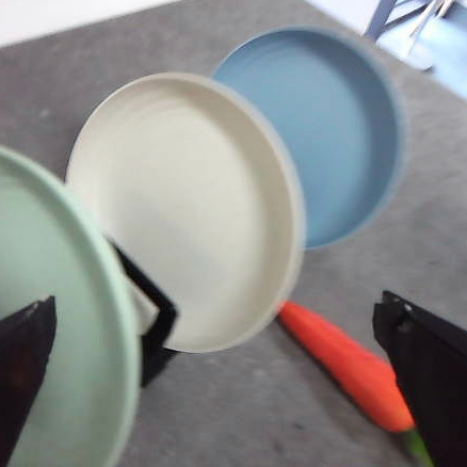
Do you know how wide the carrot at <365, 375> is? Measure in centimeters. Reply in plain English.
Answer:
For the carrot at <365, 375>, the width is 3.4 centimeters.
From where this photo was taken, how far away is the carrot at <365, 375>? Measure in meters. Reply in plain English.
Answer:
In this image, the depth of the carrot at <365, 375> is roughly 0.384 meters.
